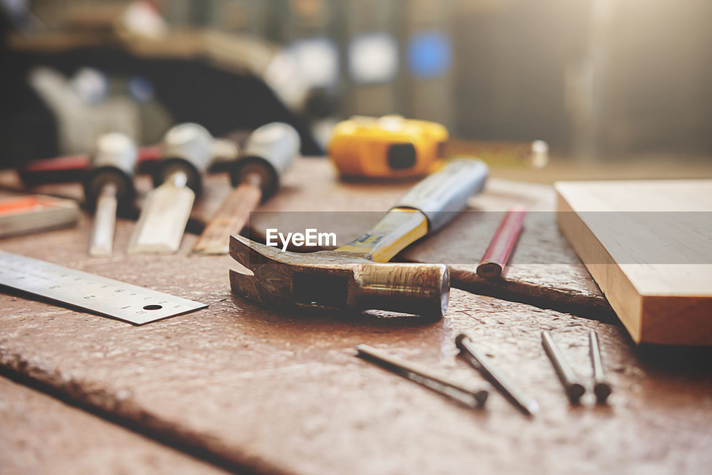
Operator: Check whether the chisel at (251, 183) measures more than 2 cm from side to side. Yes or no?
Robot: Yes.
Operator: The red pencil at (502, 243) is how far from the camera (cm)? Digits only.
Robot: 49.7
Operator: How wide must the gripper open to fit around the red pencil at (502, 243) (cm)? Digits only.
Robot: 1.6
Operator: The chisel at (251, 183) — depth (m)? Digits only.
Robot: 0.641
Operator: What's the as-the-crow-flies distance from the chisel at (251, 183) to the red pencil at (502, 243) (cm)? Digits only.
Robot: 23.8
